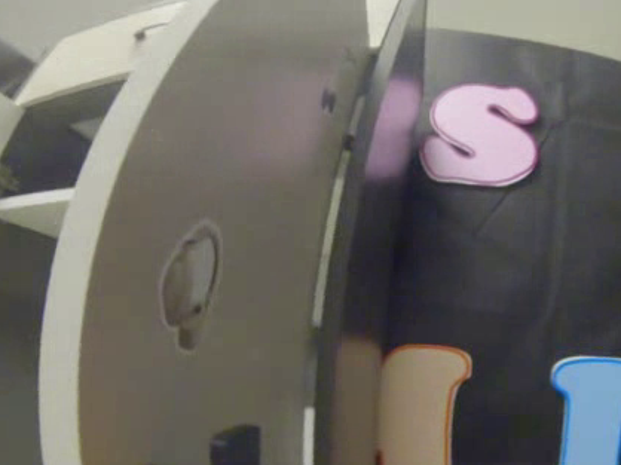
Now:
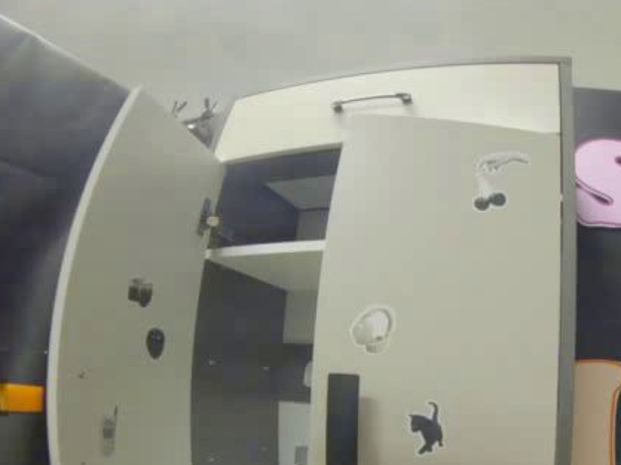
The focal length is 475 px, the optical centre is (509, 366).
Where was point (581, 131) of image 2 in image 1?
[452, 74]
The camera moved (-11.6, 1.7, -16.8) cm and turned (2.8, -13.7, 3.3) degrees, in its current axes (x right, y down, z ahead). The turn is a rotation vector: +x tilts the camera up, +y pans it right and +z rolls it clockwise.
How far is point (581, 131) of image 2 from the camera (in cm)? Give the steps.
In image 1: (452, 74)
Lens distortion: too large to triangulate
Estimated depth ≈ 91.8 cm
